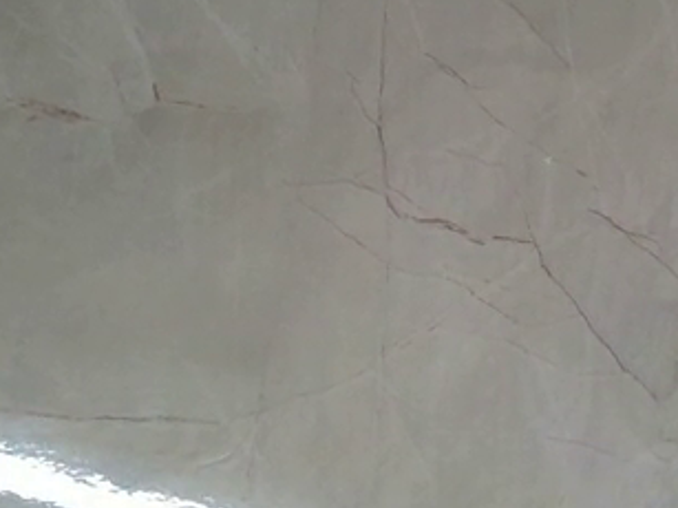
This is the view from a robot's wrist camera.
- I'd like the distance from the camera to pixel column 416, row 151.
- Maybe 15.9 centimeters.
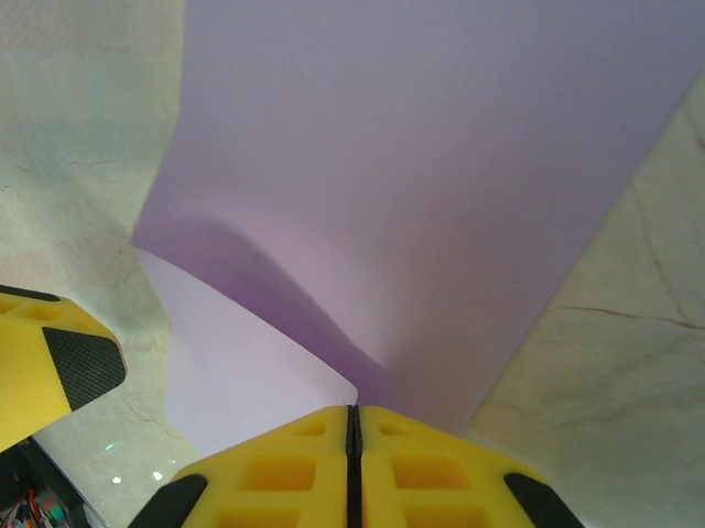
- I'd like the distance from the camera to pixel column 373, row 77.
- Maybe 7.7 centimeters.
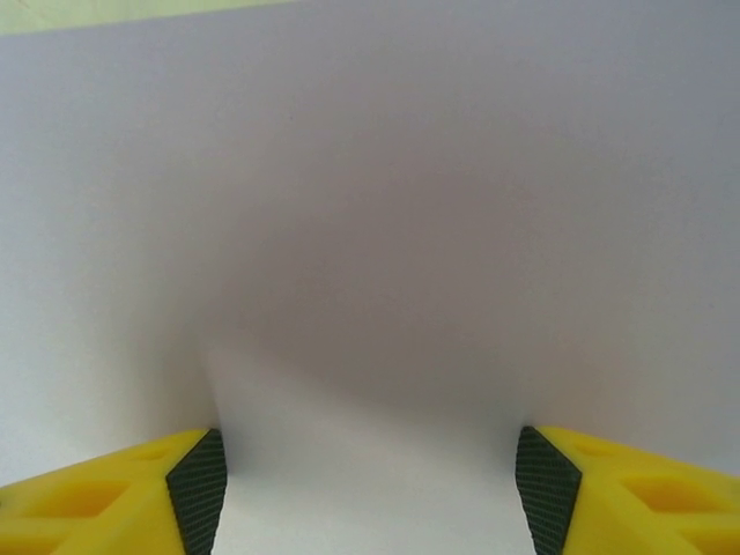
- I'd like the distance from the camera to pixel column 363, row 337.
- Maybe 8.3 centimeters.
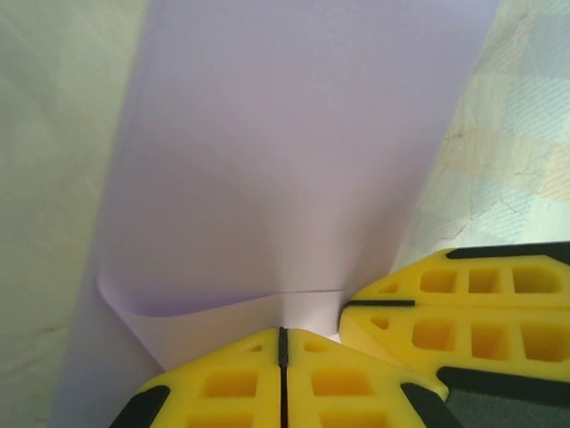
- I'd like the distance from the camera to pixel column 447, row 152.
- Maybe 12.5 centimeters.
